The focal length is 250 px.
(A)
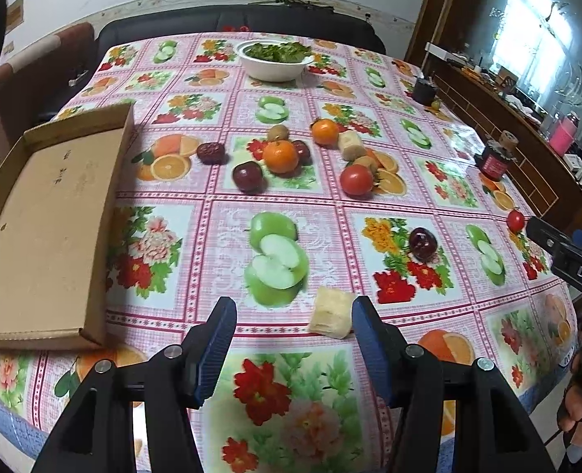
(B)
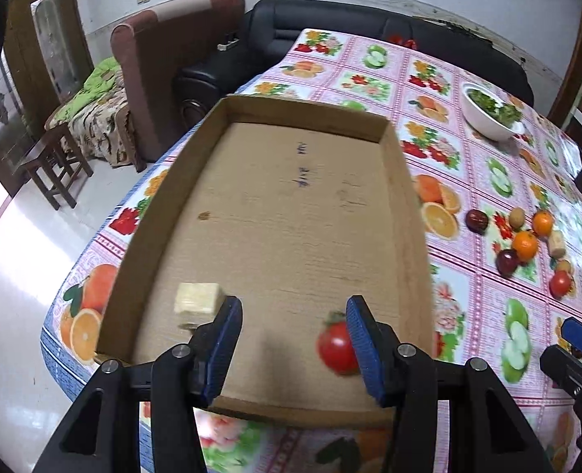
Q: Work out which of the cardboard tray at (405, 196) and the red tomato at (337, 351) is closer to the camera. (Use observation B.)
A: the red tomato
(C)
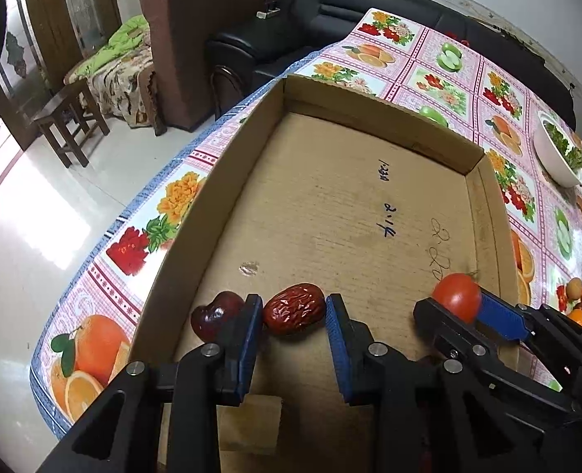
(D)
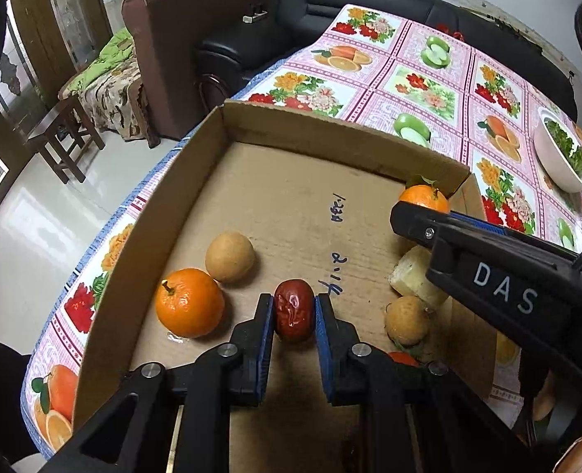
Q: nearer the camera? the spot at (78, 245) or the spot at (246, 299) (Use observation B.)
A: the spot at (246, 299)
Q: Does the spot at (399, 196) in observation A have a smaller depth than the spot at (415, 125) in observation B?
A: yep
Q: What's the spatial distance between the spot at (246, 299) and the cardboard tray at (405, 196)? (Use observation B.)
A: 15.9 centimeters
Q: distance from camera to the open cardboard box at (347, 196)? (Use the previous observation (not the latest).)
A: 17.5 centimeters
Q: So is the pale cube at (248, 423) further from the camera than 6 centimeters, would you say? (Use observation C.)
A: yep
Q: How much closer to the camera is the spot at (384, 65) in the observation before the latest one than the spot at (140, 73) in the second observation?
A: 55.8 centimeters
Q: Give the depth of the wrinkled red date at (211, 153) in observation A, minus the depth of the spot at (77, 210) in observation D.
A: -88.2 centimeters
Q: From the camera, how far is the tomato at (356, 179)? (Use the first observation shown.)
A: 23.5 centimeters
